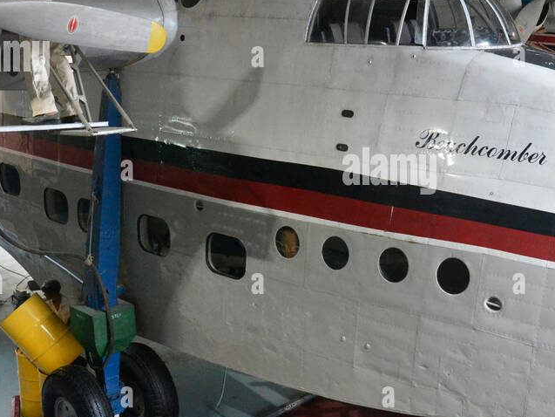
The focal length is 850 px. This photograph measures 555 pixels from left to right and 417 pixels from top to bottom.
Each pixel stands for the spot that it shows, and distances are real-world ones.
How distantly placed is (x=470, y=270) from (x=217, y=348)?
10.0 ft

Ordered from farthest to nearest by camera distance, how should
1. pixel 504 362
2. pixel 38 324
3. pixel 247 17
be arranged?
pixel 38 324 > pixel 247 17 > pixel 504 362

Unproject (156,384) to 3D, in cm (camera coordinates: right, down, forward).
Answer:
(-138, 203, 1007)

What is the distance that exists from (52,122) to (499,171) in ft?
18.9

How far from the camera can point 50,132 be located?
10.5 metres

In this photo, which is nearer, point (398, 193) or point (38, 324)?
point (398, 193)

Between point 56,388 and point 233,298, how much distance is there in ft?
8.77

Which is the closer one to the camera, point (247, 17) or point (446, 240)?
point (446, 240)

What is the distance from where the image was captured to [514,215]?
22.3ft

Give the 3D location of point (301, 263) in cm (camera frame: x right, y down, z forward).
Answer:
(23, 51, 801)

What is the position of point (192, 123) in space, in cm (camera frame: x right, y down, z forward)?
(-84, -85, 873)

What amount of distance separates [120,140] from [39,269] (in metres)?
2.91

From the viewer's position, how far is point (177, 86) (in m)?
8.88

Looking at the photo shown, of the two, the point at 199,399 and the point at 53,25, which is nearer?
the point at 53,25

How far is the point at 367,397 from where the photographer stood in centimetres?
771

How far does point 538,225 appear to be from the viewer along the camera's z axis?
6703 millimetres

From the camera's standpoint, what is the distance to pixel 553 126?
685 centimetres

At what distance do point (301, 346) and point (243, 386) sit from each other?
4138mm

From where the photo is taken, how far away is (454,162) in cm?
712

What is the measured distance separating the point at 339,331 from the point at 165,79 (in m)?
3.20

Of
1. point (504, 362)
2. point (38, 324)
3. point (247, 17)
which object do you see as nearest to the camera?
point (504, 362)

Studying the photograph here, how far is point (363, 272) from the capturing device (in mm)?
7591

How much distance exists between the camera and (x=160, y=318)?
950 cm
